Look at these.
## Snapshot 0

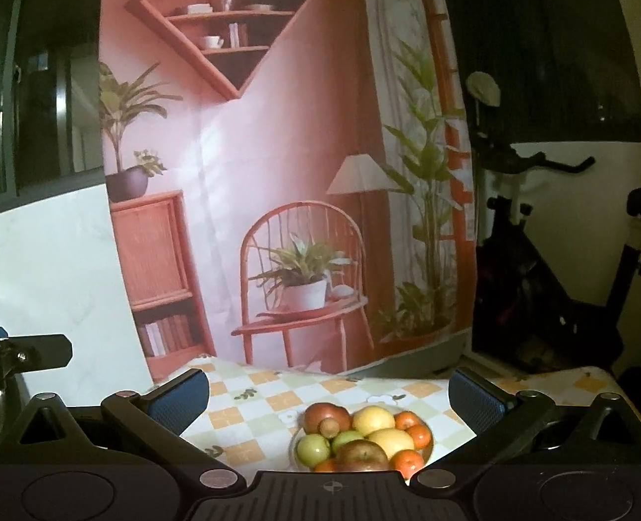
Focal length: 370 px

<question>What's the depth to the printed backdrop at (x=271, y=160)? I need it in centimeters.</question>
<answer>~105.5 centimeters</answer>
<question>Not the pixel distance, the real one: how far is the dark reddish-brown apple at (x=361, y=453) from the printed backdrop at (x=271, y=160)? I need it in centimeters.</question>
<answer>~86.7 centimeters</answer>
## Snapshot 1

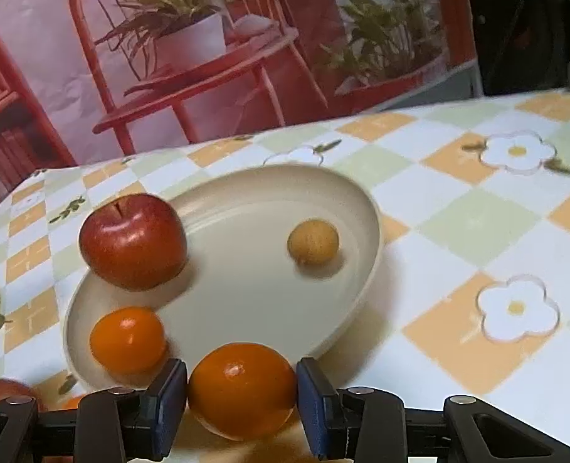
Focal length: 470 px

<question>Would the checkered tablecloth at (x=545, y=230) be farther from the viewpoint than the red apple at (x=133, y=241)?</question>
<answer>no</answer>
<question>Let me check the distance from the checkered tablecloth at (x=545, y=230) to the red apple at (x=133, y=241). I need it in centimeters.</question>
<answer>~23.8 centimeters</answer>
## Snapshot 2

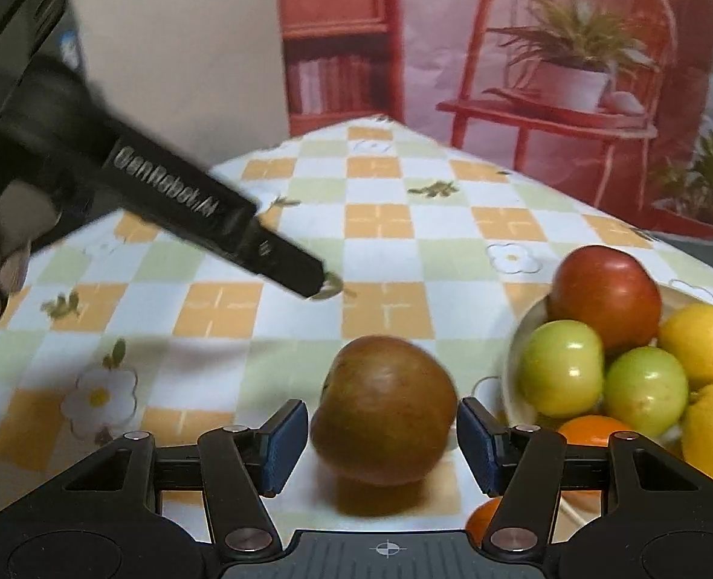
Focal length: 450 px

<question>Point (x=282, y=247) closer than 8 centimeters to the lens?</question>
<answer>no</answer>
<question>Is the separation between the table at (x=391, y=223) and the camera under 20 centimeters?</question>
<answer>no</answer>
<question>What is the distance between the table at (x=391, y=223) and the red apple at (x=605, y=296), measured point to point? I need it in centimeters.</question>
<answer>~20.1 centimeters</answer>
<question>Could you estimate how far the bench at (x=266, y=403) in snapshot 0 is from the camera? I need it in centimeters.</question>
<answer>~63.6 centimeters</answer>
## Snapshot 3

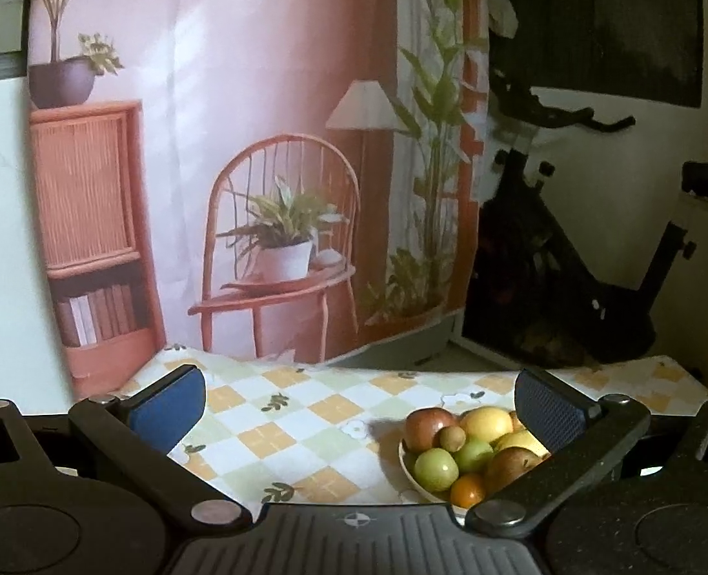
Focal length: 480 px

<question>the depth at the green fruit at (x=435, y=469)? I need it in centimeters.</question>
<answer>~47.9 centimeters</answer>
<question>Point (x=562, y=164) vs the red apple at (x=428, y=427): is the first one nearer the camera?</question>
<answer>no</answer>
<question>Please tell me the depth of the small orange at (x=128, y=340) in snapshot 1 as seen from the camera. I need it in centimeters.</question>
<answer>~22.7 centimeters</answer>
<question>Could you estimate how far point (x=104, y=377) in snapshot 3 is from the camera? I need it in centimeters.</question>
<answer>~89.5 centimeters</answer>
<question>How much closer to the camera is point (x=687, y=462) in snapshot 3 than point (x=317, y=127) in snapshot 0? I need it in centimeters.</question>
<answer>102.6 centimeters</answer>
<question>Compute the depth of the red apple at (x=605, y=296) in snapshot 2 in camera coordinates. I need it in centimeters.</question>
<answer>~20.9 centimeters</answer>
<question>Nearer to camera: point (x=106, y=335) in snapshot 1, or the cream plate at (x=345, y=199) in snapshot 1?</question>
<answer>point (x=106, y=335) in snapshot 1</answer>
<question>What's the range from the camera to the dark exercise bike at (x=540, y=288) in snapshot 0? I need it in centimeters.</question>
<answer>~124.5 centimeters</answer>
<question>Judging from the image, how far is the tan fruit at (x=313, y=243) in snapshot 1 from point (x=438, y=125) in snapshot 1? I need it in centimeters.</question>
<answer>~18.1 centimeters</answer>
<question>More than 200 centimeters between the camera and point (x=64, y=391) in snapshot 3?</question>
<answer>no</answer>
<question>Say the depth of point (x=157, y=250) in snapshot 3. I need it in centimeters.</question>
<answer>~90.4 centimeters</answer>
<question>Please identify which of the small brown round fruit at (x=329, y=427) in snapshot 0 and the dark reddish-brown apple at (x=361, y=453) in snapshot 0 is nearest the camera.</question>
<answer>the dark reddish-brown apple</answer>
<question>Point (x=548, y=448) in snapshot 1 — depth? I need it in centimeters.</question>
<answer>~6.6 centimeters</answer>
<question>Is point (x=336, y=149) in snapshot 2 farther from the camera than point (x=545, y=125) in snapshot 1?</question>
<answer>yes</answer>
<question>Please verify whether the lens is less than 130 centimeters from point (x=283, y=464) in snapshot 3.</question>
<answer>yes</answer>
